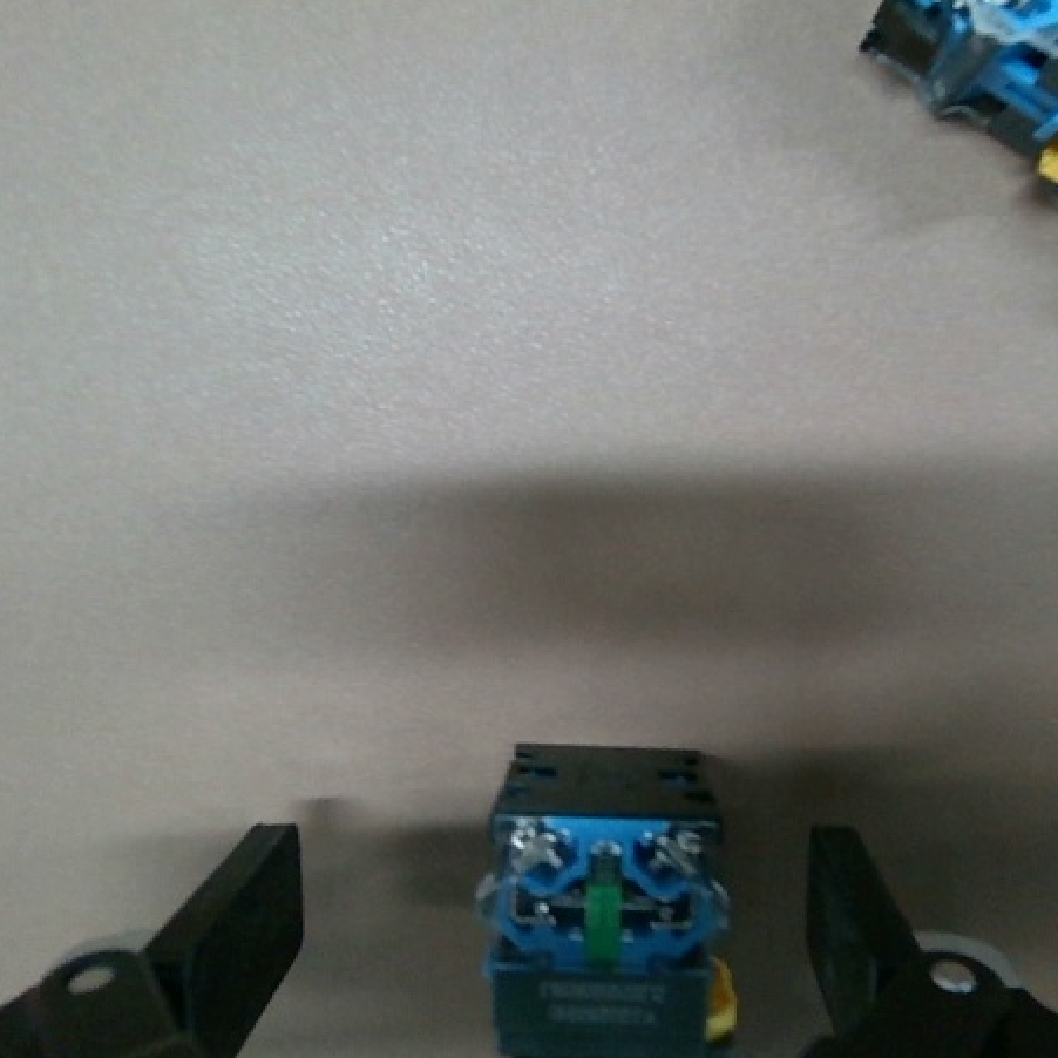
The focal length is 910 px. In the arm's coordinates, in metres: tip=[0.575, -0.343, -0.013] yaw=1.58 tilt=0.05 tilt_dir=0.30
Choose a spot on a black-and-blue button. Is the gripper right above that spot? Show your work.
Black-and-blue button: pixel (601, 885)
Going straight down, the gripper lands at: (555, 851)
Error right in the image ≈ 0.008 m
Error up in the image ≈ 0.011 m, after correcting for the viewing angle (in raw pixels, the point is below the landing spot)
Image right, in the arm's axes = (cos(yaw), sin(yaw)) = (cos(1.58), sin(1.58)) = (-0.009, 1.000)
Image up, in the arm's axes = (-sin(yaw), cos(yaw)) = (-1.000, -0.009)
Move = error right × image right + error up × image up = 0.008 × (-0.009, 1.000) + 0.011 × (-1.000, -0.009) = (-0.011, 0.008) m
Target = tip + move = (0.575, -0.343) + (-0.011, 0.008) = (0.564, -0.335) m
Length of the move = √((-0.011)² + 0.008²) = 0.014 m
Lined up (within 0.02 m)? 0.014 < 0.02, so yes
